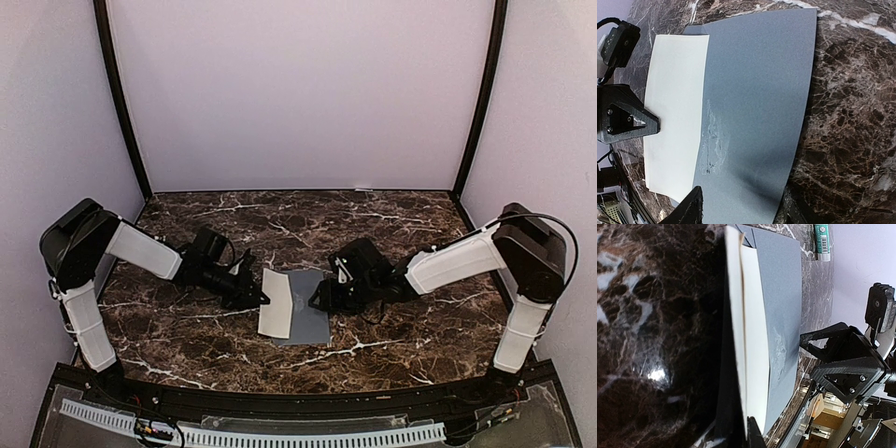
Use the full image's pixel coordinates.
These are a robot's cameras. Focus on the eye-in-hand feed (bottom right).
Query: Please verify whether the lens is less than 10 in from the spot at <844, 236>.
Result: No.
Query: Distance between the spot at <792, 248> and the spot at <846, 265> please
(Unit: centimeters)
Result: 56.6 cm.
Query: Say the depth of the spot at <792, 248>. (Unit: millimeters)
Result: 142 mm.
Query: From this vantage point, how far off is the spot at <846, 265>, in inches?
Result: 21.0 in.
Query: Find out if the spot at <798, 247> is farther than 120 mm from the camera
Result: Yes.
